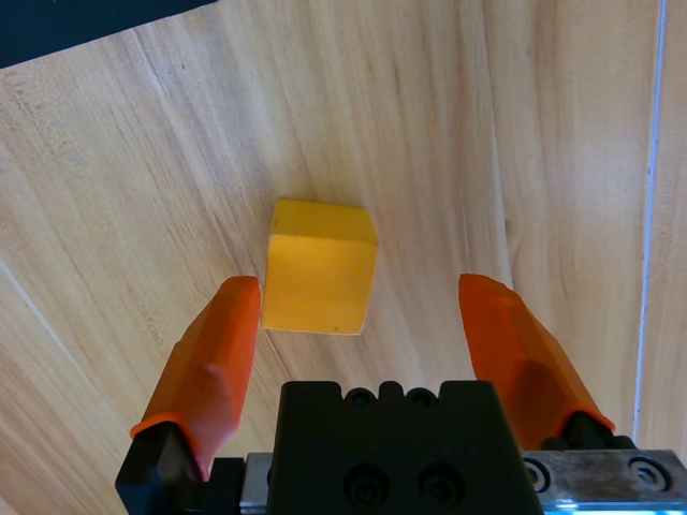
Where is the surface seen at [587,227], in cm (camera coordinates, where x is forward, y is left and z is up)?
(19.4, -11.4, 1.8)

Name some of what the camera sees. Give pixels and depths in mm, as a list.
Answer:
- yellow cube (320, 267): 152 mm

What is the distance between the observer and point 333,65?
0.514ft

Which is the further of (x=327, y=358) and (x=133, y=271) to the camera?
(x=327, y=358)

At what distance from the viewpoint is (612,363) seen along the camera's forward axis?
0.23m

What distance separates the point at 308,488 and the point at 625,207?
0.20 m

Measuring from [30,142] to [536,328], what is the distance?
0.19 metres

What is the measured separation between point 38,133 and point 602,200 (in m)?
0.24

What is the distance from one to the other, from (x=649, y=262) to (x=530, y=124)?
3.88 inches

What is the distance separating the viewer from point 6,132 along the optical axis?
0.16 metres

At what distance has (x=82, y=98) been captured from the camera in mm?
155

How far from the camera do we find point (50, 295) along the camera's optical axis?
0.19 m

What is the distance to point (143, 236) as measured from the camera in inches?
7.10

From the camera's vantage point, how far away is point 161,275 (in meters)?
0.19

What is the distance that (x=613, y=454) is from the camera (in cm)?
8.0

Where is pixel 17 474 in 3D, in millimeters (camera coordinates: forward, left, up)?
(237, 185, -118)

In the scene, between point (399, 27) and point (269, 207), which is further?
point (269, 207)

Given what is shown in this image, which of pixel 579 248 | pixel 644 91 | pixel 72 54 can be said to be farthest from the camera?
pixel 579 248
